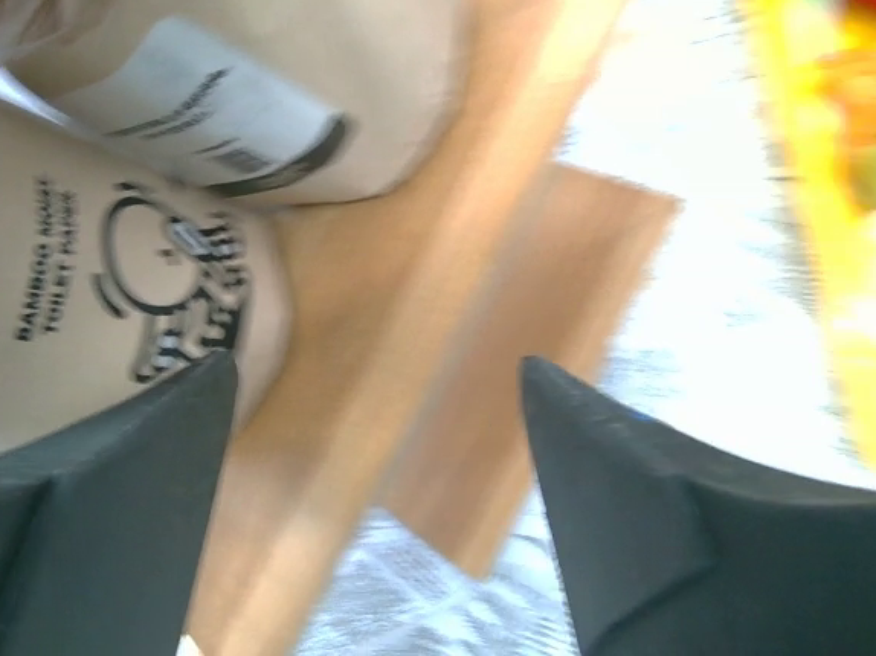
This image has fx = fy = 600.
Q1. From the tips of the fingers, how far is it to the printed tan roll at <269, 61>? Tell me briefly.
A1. 81 millimetres.

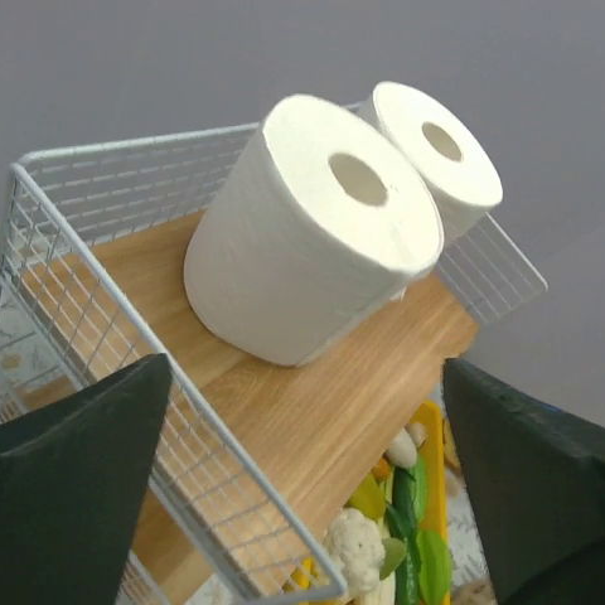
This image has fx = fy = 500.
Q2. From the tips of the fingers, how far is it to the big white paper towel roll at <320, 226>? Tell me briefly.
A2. 80 millimetres.

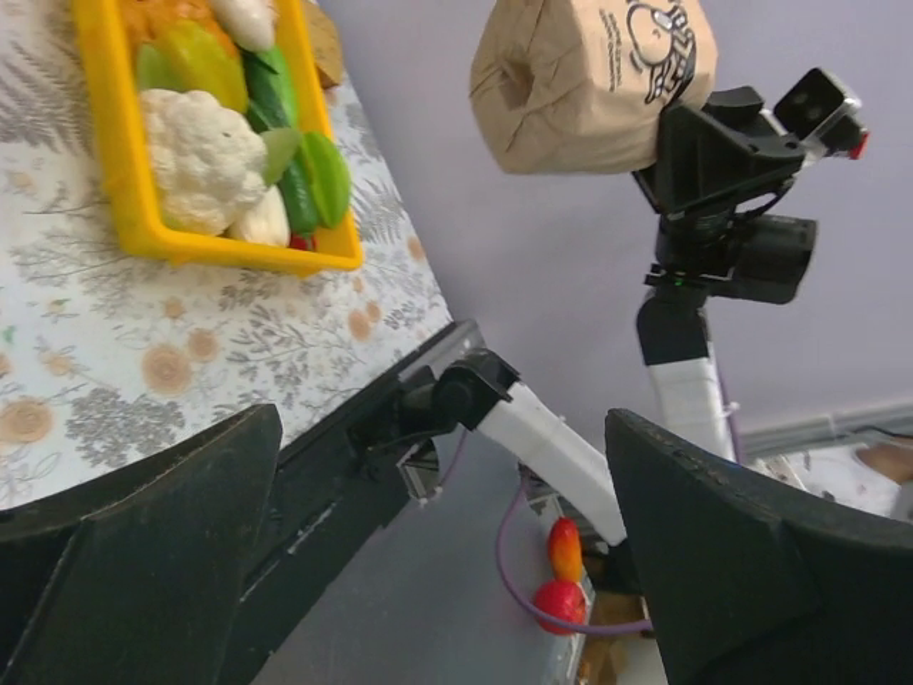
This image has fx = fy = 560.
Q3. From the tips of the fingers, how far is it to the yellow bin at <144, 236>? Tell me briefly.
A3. 345 millimetres.

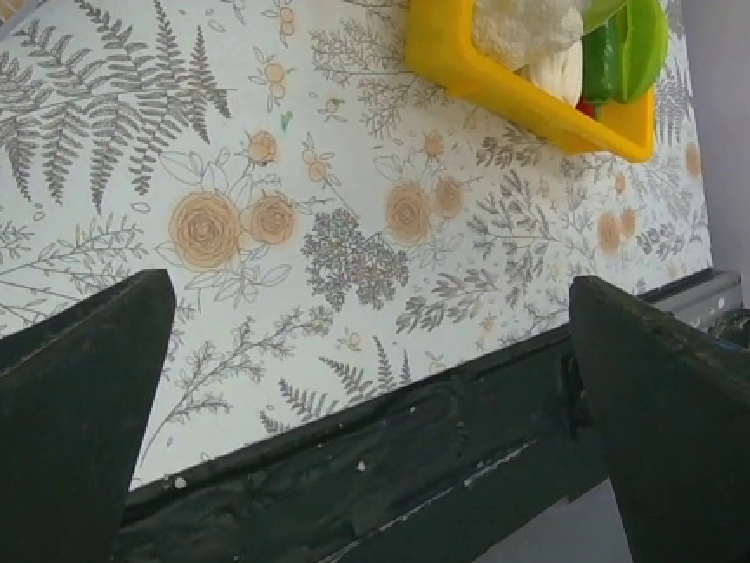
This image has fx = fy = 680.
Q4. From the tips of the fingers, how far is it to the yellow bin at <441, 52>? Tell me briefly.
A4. 291 millimetres.

